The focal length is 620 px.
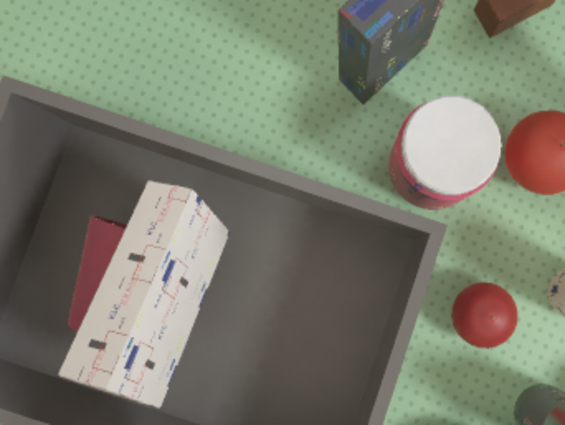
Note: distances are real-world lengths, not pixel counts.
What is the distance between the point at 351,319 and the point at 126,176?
10.43 inches

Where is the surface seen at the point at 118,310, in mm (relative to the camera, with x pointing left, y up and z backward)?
(118, -71, -470)

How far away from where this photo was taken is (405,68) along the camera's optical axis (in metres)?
0.63

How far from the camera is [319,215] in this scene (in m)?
0.62

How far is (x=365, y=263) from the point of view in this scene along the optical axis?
2.011 feet

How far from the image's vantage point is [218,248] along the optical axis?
55.6cm

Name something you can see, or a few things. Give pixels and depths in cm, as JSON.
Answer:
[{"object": "jar", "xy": [445, 152], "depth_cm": 50.0}, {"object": "box", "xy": [149, 296], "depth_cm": 47.3}]

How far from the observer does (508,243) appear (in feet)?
1.98

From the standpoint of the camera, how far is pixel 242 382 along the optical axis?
615mm

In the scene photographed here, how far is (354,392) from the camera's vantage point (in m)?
0.60

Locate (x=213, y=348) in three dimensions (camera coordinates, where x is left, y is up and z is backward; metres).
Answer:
(0.066, -0.133, -0.621)

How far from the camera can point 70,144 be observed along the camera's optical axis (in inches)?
25.66
